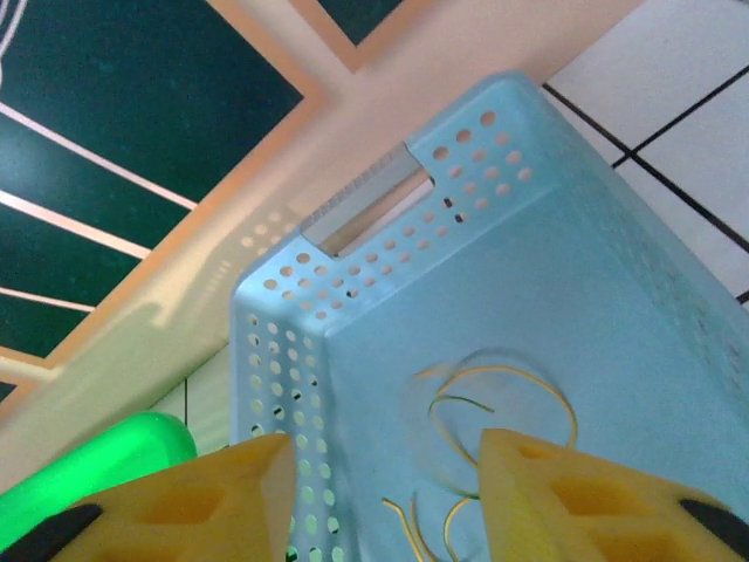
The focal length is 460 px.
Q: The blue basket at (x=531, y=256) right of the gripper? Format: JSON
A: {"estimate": true}
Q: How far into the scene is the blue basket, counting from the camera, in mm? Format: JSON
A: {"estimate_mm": 263}
